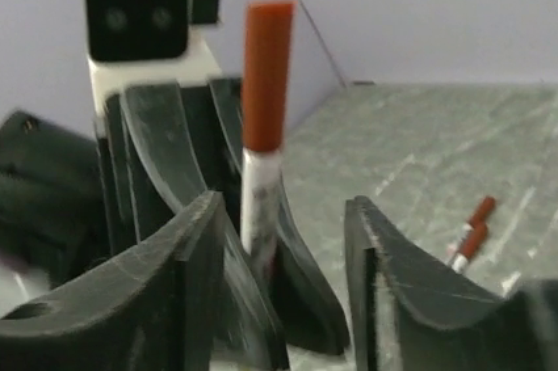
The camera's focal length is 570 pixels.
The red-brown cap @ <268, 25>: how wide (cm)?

1.1 centimeters.

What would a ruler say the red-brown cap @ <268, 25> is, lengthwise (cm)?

3.9 centimeters.

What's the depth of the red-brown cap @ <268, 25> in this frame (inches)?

5.4 inches.

